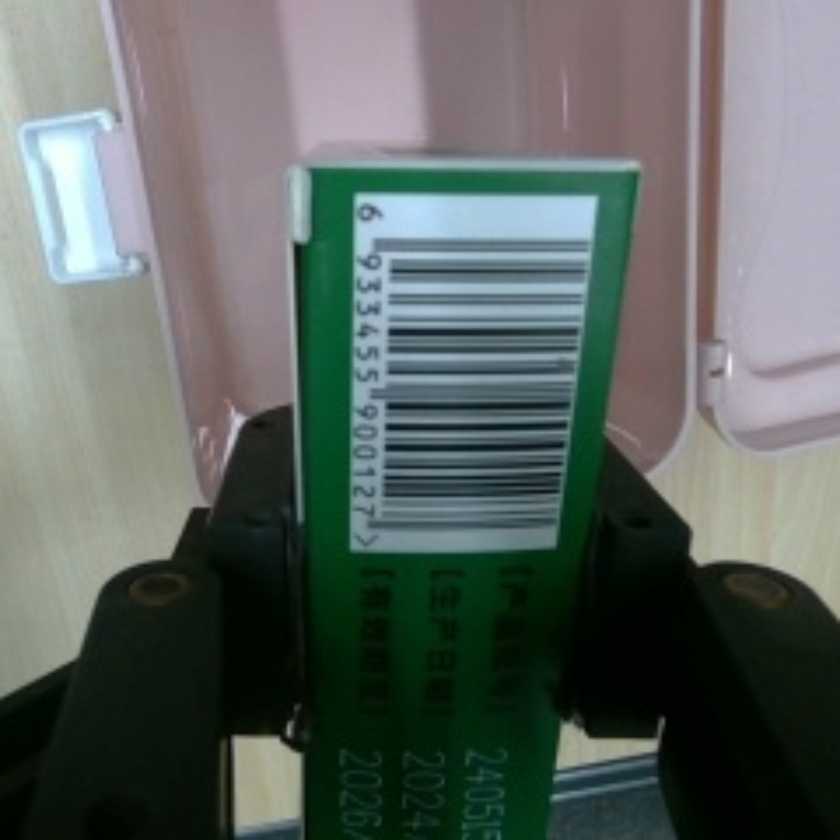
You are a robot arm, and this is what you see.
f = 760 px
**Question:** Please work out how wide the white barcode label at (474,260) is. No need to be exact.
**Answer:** Approximately 2 cm.

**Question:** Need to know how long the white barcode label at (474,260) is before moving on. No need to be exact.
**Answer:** Approximately 3 cm.

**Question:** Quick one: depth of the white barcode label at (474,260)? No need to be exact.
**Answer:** Approximately 7 cm.

